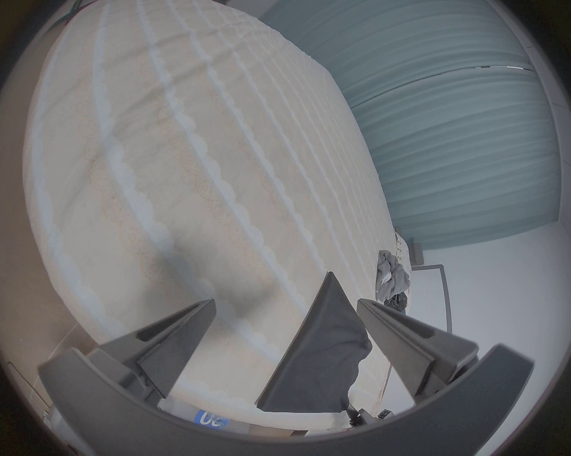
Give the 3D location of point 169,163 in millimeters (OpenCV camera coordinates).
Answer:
(-101, -57, 110)

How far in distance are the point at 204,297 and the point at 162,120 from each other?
170 mm

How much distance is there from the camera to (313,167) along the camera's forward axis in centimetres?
28.9

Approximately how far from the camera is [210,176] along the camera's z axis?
0.139m

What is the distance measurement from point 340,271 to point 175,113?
1.176 feet

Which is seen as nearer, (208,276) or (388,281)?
(208,276)

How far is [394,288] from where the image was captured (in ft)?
1.615

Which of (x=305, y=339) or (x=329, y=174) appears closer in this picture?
(x=305, y=339)

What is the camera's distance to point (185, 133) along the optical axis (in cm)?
12.2

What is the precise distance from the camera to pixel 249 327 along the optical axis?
141 mm

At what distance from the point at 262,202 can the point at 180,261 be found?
0.359 ft

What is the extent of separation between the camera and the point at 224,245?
140 millimetres

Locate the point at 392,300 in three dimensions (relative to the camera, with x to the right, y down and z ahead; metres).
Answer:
(0.494, 0.334, 0.584)

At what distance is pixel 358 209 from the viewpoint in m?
0.463

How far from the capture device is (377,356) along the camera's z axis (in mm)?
496

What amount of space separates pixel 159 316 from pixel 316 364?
230 mm

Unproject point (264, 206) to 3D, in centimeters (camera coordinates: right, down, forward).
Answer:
(-2.5, -2.6, 18.4)

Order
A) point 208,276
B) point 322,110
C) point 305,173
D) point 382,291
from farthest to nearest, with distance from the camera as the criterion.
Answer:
point 382,291 → point 322,110 → point 305,173 → point 208,276

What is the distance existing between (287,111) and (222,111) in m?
0.159

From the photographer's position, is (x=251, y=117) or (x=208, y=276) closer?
(x=208, y=276)

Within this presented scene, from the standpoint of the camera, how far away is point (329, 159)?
359 mm

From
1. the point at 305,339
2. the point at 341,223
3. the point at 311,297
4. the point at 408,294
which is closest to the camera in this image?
the point at 305,339

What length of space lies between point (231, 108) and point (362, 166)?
680mm
